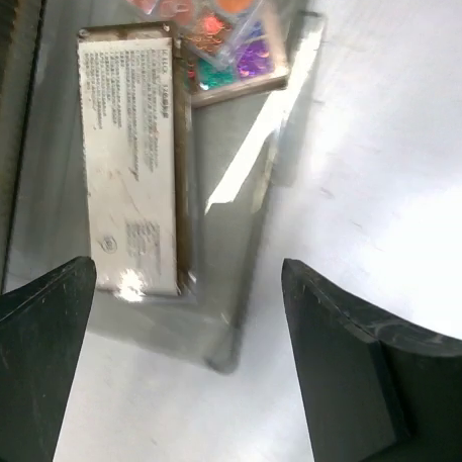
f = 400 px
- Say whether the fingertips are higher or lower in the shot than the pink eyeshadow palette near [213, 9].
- Lower.
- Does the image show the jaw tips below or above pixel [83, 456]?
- Above.
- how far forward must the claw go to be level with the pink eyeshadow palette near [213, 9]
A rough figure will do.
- Approx. 0.12 metres.
